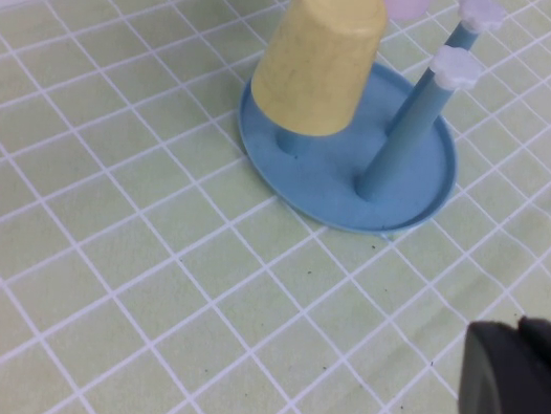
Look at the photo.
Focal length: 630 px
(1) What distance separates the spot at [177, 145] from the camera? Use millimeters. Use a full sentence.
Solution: The distance from the camera to the spot at [177, 145] is 455 mm.
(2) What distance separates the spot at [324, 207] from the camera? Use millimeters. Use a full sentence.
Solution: The distance from the camera to the spot at [324, 207] is 461 mm.
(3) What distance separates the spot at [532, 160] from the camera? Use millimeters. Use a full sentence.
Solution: The distance from the camera to the spot at [532, 160] is 570 mm.
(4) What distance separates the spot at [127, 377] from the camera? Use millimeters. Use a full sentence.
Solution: The distance from the camera to the spot at [127, 377] is 354 mm.
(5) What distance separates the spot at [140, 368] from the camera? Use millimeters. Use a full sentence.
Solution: The distance from the camera to the spot at [140, 368] is 360 mm.
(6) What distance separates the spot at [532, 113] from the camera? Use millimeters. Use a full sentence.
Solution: The distance from the camera to the spot at [532, 113] is 608 mm.
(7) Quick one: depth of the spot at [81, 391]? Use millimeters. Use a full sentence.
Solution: The spot at [81, 391] has a depth from the camera of 343 mm.
